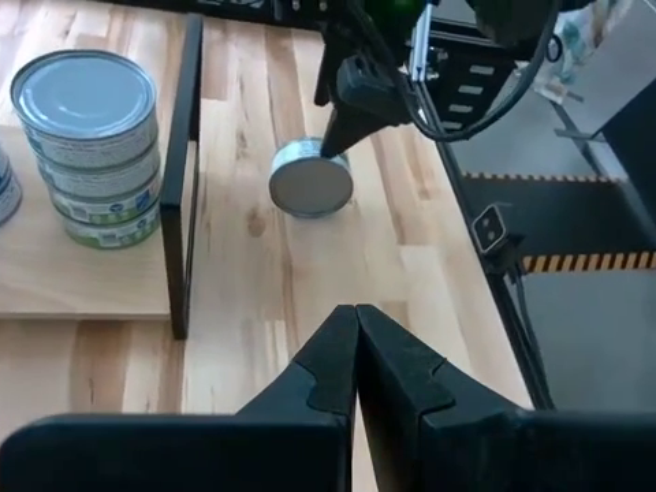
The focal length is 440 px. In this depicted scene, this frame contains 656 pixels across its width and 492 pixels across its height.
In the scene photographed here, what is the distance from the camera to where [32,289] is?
0.320 m

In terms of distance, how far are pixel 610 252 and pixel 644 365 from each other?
45.4 centimetres

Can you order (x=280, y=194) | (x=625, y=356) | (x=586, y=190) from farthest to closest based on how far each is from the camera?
(x=586, y=190), (x=625, y=356), (x=280, y=194)

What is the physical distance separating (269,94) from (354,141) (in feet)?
0.918

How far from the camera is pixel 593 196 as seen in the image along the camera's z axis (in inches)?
77.90

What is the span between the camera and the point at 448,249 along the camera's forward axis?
1.635 ft

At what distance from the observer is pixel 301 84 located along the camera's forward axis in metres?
0.617

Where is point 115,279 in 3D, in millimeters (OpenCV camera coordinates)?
(-165, 26, 339)

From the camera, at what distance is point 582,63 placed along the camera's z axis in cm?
243.7

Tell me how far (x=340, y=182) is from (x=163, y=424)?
413 mm

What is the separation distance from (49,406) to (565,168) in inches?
88.97

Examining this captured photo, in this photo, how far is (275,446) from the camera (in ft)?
0.113

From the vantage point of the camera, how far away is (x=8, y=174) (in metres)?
0.341

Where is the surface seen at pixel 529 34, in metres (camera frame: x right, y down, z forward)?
(0.119, -0.125, 0.263)

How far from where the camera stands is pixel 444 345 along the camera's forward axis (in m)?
0.424

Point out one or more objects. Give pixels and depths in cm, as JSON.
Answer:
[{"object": "stacked tins", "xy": [85, 96], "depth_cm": 28.0}]

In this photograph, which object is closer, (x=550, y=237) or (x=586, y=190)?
(x=550, y=237)

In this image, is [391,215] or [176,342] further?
[391,215]
